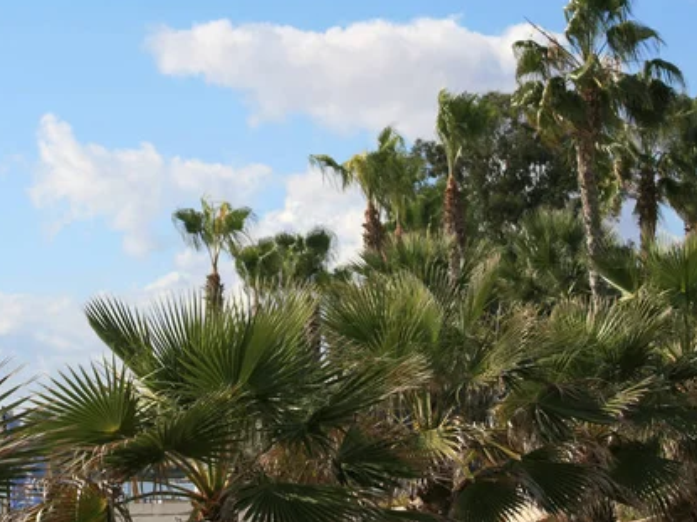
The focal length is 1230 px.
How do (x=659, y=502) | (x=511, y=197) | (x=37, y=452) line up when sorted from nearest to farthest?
(x=37, y=452) < (x=659, y=502) < (x=511, y=197)

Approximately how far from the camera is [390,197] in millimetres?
38105

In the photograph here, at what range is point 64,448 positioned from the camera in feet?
30.2

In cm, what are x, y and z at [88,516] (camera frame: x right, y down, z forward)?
(-203, 199, 956)

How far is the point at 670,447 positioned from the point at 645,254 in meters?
3.70

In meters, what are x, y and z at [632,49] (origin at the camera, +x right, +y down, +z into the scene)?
(5.78, -4.31, 25.27)

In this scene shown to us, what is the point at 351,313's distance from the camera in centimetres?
1297

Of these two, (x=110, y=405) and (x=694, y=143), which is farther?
(x=694, y=143)

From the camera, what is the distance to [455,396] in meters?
13.3

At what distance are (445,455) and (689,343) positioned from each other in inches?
220

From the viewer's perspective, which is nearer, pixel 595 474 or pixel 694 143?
pixel 595 474

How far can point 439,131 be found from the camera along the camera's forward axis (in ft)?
104

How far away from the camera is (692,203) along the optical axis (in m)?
33.7

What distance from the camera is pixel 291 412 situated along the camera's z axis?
10196 mm

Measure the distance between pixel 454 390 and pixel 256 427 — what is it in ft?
11.9

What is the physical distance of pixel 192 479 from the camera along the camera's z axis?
408 inches

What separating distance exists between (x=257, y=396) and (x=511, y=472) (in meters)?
3.75

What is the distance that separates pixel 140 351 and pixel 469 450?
14.0ft

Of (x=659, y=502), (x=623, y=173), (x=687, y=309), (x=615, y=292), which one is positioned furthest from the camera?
(x=623, y=173)

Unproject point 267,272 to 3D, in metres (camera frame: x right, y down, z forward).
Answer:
(-2.62, 0.38, 40.03)

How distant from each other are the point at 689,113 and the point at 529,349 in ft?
73.8

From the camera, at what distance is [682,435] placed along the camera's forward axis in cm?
1492
